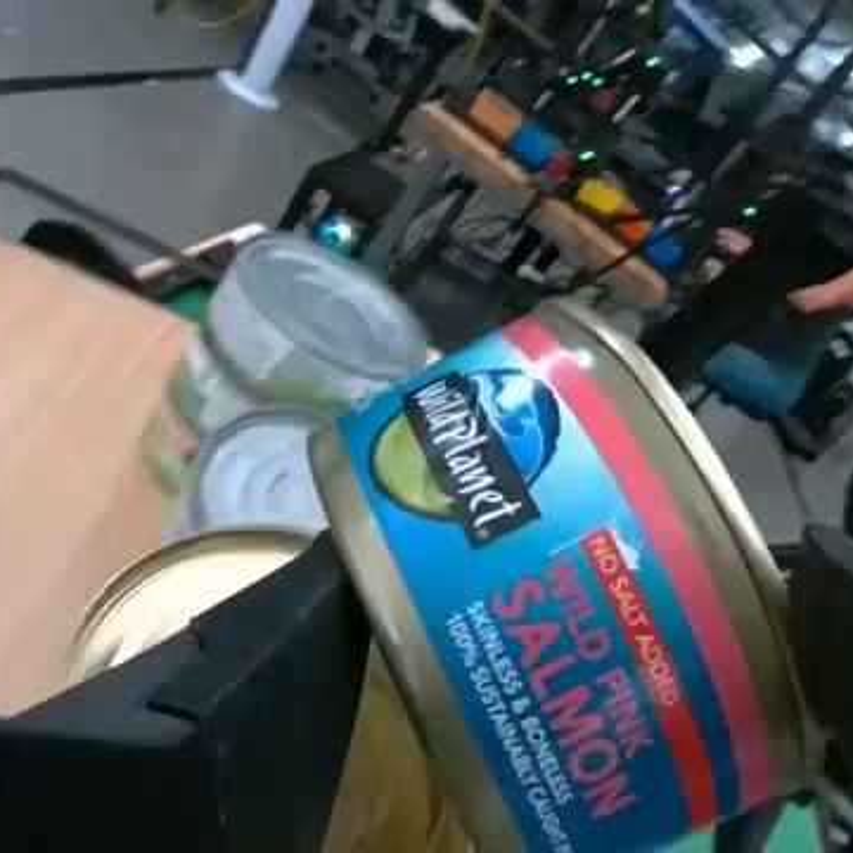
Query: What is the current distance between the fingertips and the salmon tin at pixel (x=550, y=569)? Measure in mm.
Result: roughly 22 mm
